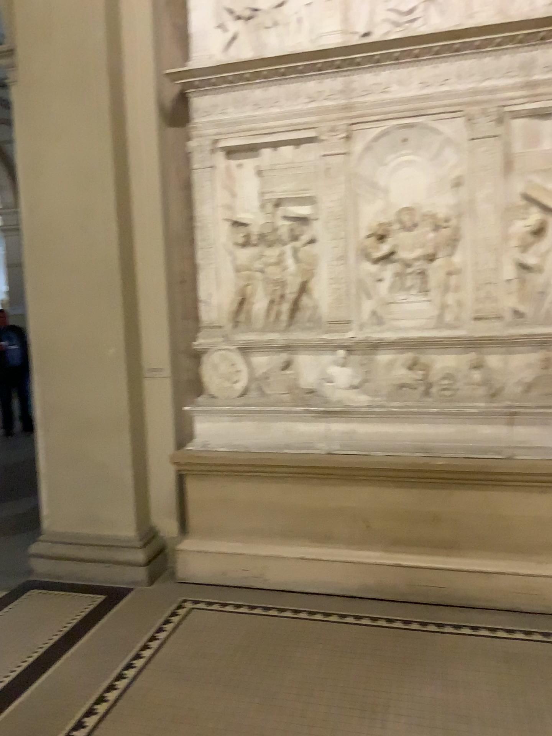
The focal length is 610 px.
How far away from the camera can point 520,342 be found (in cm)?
317

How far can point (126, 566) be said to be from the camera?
142 inches

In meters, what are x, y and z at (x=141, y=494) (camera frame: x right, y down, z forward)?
(-0.82, 0.77, 3.67)

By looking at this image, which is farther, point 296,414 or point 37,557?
point 37,557

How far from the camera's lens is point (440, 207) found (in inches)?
127

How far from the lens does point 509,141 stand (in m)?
3.10

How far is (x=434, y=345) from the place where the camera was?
329 cm

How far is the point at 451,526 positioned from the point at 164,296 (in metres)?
2.10

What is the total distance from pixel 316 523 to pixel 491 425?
108cm

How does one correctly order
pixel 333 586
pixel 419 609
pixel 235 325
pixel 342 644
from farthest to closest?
pixel 235 325 → pixel 333 586 → pixel 419 609 → pixel 342 644

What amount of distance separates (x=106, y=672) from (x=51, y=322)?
198 centimetres

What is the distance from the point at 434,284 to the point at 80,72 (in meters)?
2.30

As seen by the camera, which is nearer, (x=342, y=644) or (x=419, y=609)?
(x=342, y=644)

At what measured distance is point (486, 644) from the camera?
2.81 meters

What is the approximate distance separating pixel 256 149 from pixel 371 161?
0.65 metres

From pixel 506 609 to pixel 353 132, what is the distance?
102 inches

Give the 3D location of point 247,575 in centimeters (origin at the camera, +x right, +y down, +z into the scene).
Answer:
(-17, 118, 347)

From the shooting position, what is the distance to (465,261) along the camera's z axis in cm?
320

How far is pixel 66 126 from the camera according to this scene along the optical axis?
11.5 feet

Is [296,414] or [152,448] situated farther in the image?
[152,448]

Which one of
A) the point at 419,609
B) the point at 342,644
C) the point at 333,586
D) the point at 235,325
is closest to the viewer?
the point at 342,644

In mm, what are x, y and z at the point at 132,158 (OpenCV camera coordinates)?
(-845, -1211, 3574)

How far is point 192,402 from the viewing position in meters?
3.65
